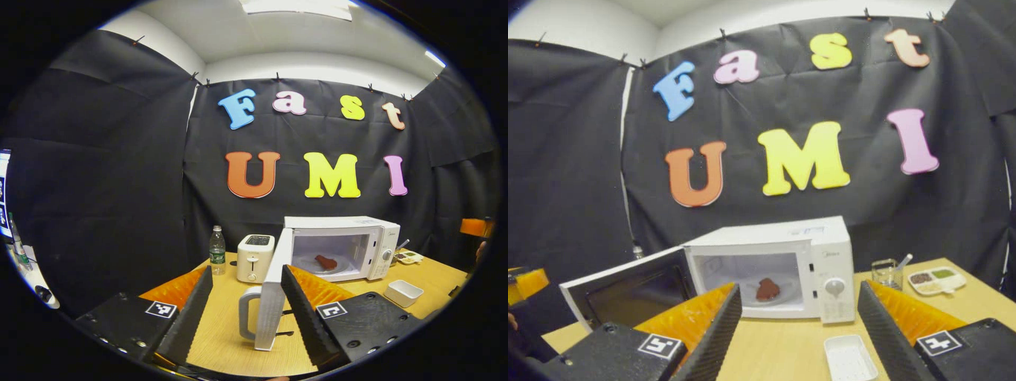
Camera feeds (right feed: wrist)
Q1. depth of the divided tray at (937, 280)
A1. 538 millimetres or so.

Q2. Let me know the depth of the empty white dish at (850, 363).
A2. I'd say 302 millimetres.

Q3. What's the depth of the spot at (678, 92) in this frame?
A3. Maybe 1042 millimetres.

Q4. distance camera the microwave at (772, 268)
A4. Approximately 812 millimetres.

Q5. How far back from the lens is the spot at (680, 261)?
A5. Approximately 565 millimetres.

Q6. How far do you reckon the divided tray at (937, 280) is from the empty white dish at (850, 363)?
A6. Estimated: 451 millimetres.

